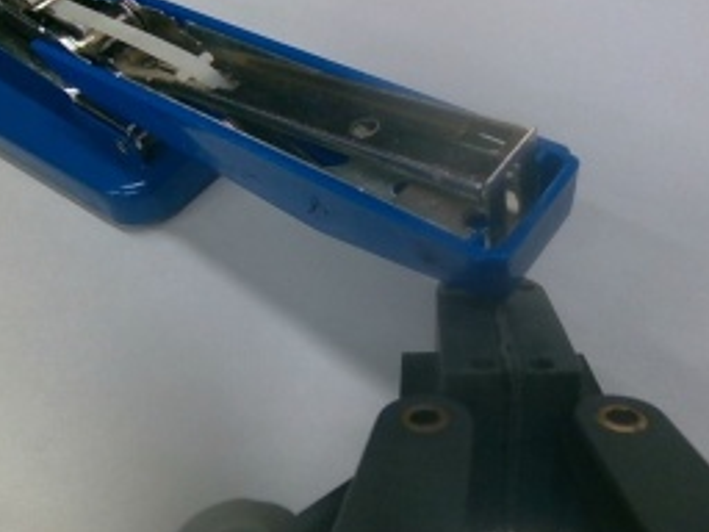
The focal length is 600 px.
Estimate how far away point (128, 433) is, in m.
0.113
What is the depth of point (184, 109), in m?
0.114
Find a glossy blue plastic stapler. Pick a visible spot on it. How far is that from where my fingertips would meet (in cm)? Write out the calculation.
Where the fingertips would meet: at (478, 317), depth ~ 11.2 cm
Glossy blue plastic stapler: at (131, 95), depth ~ 11.8 cm
Ahead = object depth - fingertip depth = 11.8 - 11.2 = 0.6 cm
Right of the fingertips ~ -6.8 cm
Down from the fingertips ~ -4.3 cm
Total distance = sqrt(ahead**2 + right**2 + down**2) = sqrt(0.6**2 + (-6.8)**2 + (-4.3)**2) = 8.1 cm
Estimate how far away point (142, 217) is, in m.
0.135
